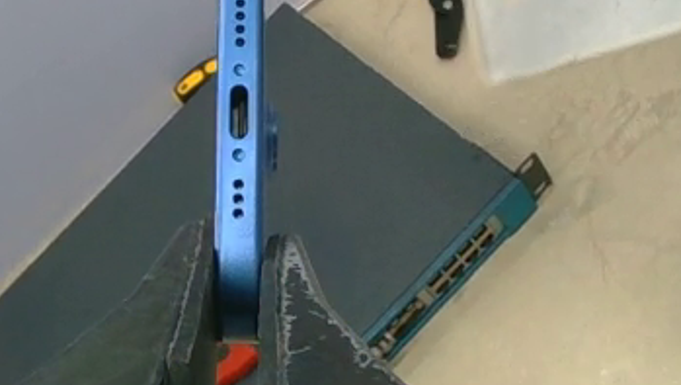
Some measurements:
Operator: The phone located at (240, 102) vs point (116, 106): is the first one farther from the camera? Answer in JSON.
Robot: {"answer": false}
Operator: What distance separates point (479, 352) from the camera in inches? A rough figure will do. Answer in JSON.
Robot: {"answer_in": 22}
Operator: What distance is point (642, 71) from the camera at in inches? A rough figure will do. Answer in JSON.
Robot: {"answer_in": 23}
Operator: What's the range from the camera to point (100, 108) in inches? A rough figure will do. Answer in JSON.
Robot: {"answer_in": 29}
